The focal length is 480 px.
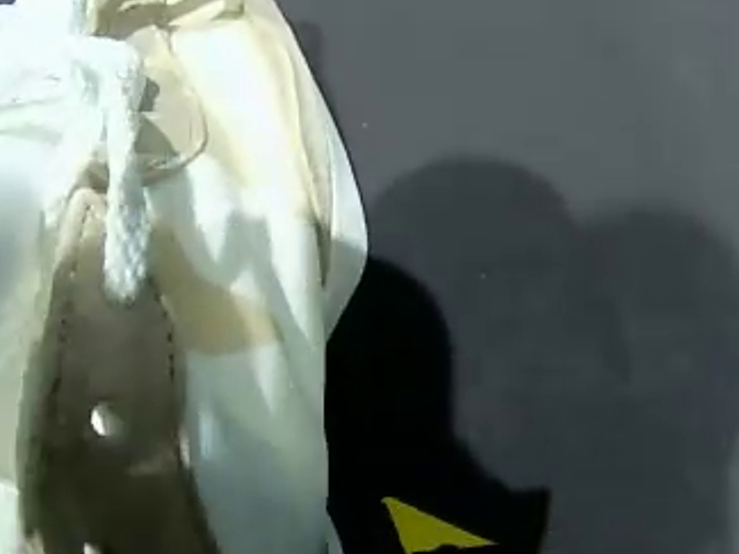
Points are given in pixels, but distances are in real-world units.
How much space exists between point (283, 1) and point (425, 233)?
10.5 cm

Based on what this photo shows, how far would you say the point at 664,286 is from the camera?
14.4 centimetres

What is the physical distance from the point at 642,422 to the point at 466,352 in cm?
6.8

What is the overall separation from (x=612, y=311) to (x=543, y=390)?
0.04 metres

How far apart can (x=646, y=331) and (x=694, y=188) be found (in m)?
0.06

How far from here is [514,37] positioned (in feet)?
0.52

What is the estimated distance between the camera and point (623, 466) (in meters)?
0.14

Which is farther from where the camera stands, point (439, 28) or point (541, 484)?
point (439, 28)

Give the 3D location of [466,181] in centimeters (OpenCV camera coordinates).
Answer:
(3.1, -3.1, 15.0)

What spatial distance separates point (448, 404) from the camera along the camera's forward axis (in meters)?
0.14

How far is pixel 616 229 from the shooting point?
147 mm

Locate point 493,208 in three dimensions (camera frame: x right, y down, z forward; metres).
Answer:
(0.039, -0.022, 0.149)

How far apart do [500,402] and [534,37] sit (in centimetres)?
13.0

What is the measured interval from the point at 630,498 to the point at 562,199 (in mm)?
103

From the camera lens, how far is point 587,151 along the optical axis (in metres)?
0.15

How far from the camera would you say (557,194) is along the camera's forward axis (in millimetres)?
149

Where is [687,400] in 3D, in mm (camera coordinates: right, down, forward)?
(113, 39, 139)

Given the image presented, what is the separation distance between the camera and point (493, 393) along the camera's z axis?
142mm

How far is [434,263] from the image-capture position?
0.483 ft

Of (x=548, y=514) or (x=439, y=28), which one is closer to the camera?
(x=548, y=514)

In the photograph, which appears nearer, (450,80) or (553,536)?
(553,536)
